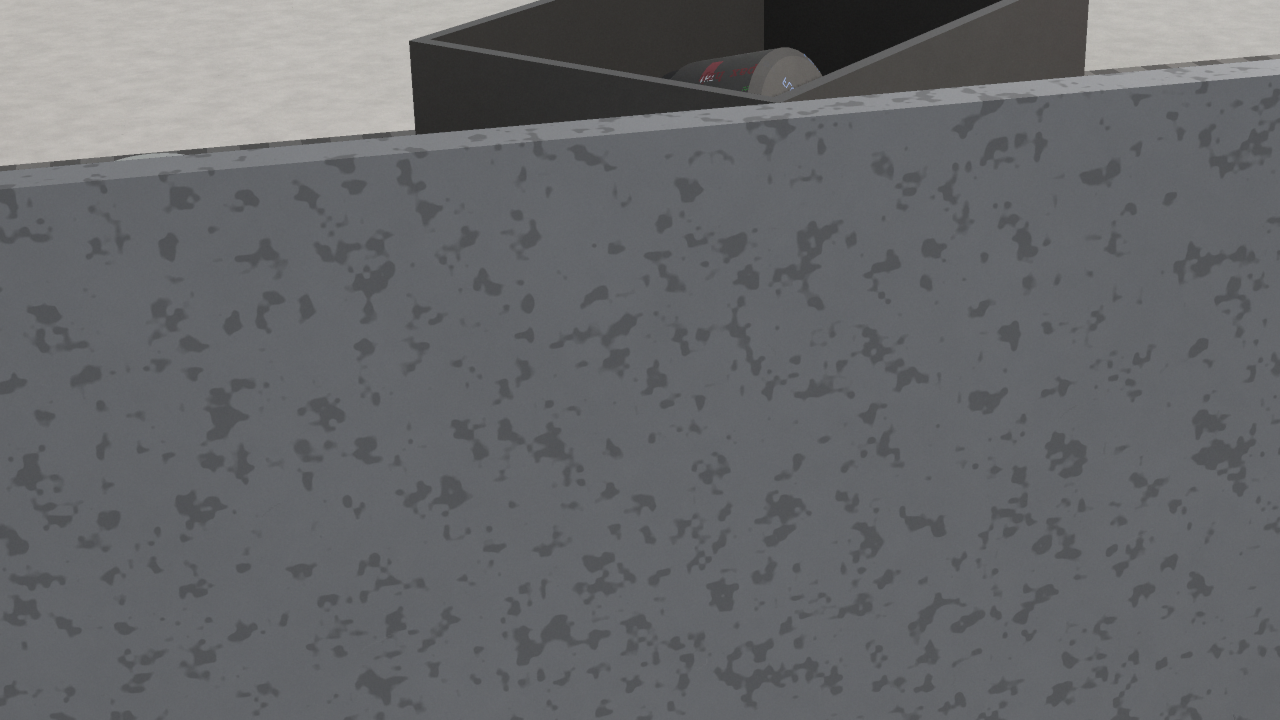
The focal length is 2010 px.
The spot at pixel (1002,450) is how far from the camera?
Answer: Around 0.76 meters.
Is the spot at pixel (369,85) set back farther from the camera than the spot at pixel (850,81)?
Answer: Yes.
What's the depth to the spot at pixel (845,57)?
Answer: Around 1.45 meters.
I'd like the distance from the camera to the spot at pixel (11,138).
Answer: Around 3.96 meters.
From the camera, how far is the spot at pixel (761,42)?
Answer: Around 1.49 meters.
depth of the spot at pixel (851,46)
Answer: Around 1.45 meters.
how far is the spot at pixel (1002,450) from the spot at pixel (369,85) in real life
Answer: Around 3.63 meters.
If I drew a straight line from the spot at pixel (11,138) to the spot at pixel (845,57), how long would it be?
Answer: Around 2.87 meters.
